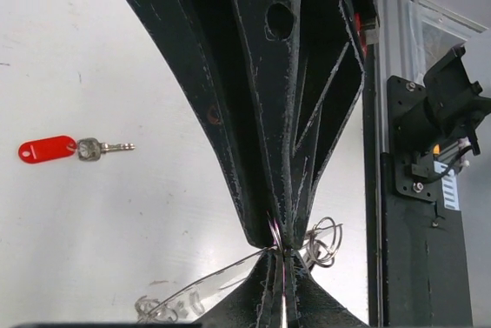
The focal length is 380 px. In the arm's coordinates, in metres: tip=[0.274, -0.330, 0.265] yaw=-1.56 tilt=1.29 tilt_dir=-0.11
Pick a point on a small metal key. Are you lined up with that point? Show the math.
Small metal key: at (92, 148)
Where the gripper would land if lowered vertically: (193, 321)
Gap right in the image: about -0.115 m
Gap up in the image: about 0.161 m
Image right, in the arm's axes = (cos(yaw), sin(yaw)) = (cos(-1.56), sin(-1.56)) = (0.011, -1.000)
Image up, in the arm's axes = (-sin(yaw), cos(yaw)) = (1.000, 0.011)
Move = gap right * image right + gap up * image up = -0.115 * (0.011, -1.000) + 0.161 * (1.000, 0.011) = (0.160, 0.117) m
Goal = tip + move = (0.274, -0.330) + (0.160, 0.117) = (0.434, -0.213) m
Distance to move = sqrt(0.160^2 + 0.117^2) = 0.198 m
Lined up (within 0.02 m)? 0.198 >= 0.02, so no
